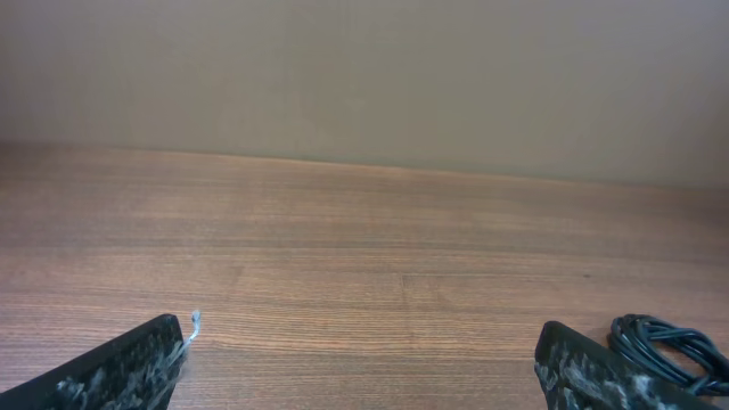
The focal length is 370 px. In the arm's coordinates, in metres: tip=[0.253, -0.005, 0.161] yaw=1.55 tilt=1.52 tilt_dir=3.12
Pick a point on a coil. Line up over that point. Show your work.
Coil: pixel (672, 344)
Where the gripper would land: below the picture
Gap right in the picture ~ 0.296 m
Gap up in the picture ~ 0.163 m
Picture right, in the arm's axes = (cos(yaw), sin(yaw)) = (cos(1.55), sin(1.55)) = (0.021, 1.000)
Picture up, in the arm's axes = (-sin(yaw), cos(yaw)) = (-1.000, 0.021)
Move = gap right * picture right + gap up * picture up = 0.296 * (0.021, 1.000) + 0.163 * (-1.000, 0.021) = (-0.157, 0.299) m
New position = tip + move = (0.253, -0.005) + (-0.157, 0.299) = (0.096, 0.294) m
Distance to move = sqrt((-0.157)**2 + 0.299**2) = 0.338 m
Lined up before the move (within 0.02 m)? 0.338 >= 0.02, so no
